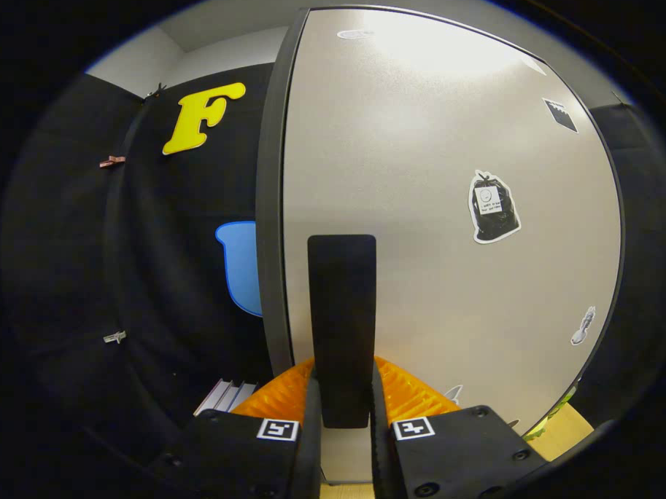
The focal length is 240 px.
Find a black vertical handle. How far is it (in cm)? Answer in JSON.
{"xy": [342, 253], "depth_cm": 9.3}
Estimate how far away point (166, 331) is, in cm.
57.5
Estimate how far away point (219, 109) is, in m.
0.510
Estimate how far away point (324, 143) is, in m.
0.120
